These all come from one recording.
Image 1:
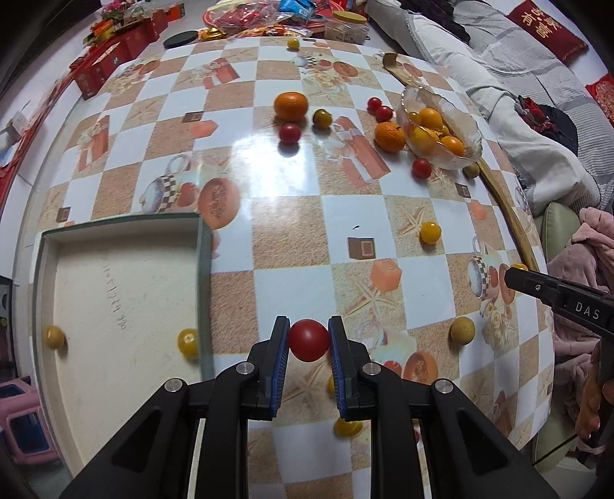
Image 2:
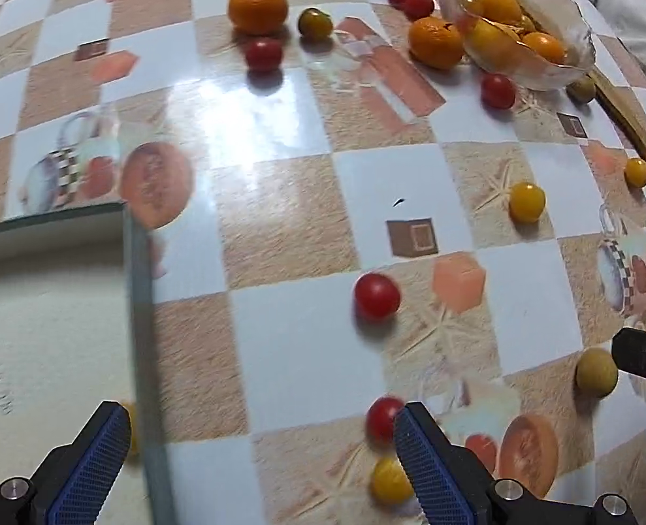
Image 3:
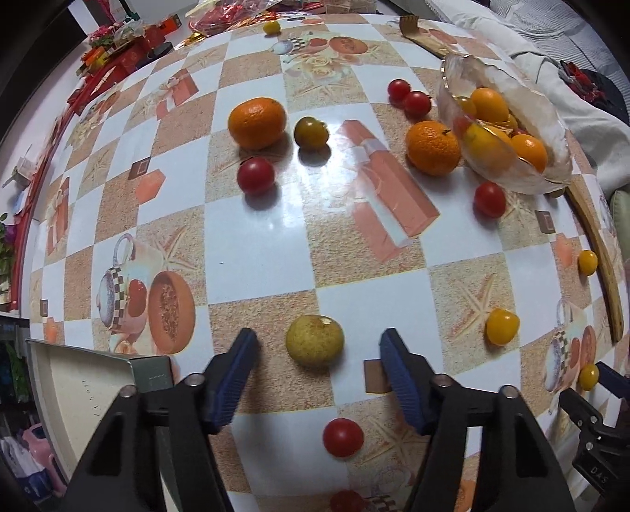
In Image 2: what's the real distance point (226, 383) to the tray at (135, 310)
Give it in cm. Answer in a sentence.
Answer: Taking depth into account, point (226, 383) and the tray at (135, 310) are 5.3 cm apart.
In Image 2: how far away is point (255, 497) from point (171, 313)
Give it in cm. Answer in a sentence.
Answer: A string stretched from point (171, 313) to point (255, 497) would measure 9.4 cm.
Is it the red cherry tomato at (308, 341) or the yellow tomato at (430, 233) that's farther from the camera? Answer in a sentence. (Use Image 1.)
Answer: Out of the red cherry tomato at (308, 341) and the yellow tomato at (430, 233), the one further from the camera is the yellow tomato.
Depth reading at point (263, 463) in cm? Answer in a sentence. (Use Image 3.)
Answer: In camera coordinates, point (263, 463) has a depth of 11.0 cm.
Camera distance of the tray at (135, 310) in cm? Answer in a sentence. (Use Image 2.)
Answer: Seen from the camera, the tray at (135, 310) lies at a depth of 14.5 cm.
